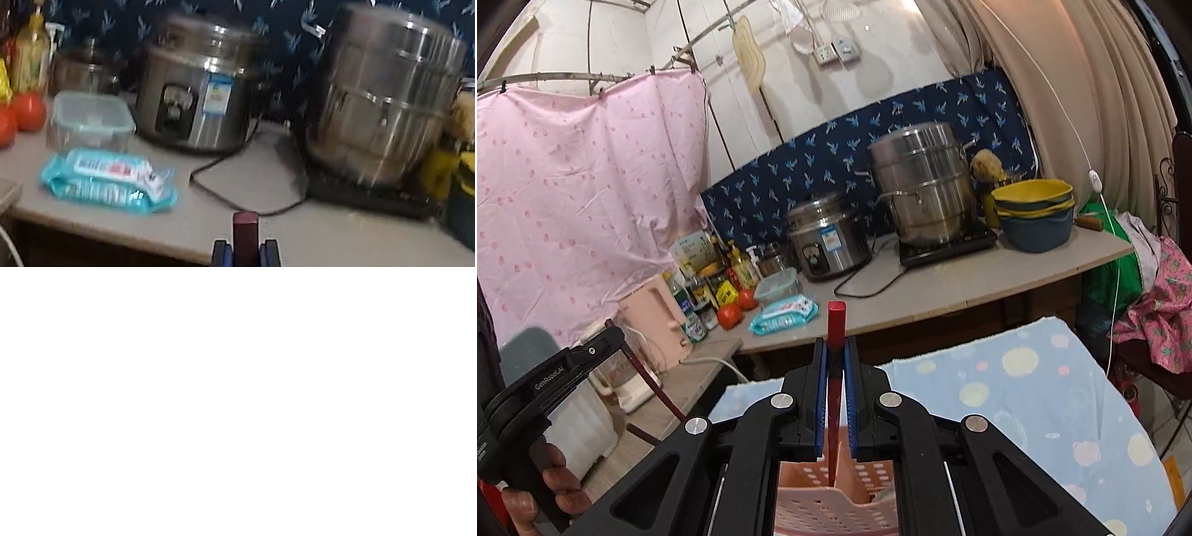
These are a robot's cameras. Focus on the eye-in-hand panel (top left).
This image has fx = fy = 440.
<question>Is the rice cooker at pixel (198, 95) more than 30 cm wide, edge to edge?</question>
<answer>no</answer>
